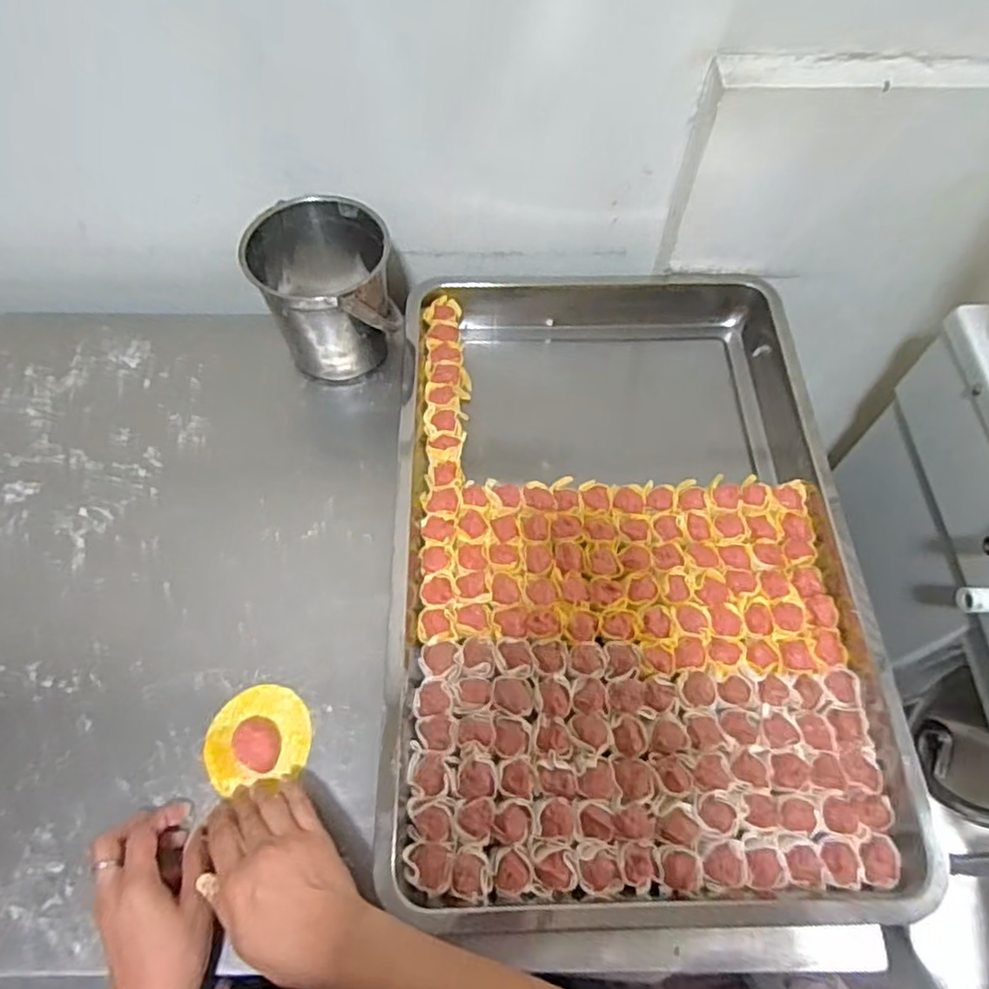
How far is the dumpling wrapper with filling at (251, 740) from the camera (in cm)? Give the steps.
Endpoints: (254, 685), (254, 784)
Physical span: about 7.7 cm
Span in the image = 784 - 685 = 99 px
Focal length: about 680 px
Depth = focal length * physical span / span in the image = 680 * 7.7 / 99 = 52.9 cm
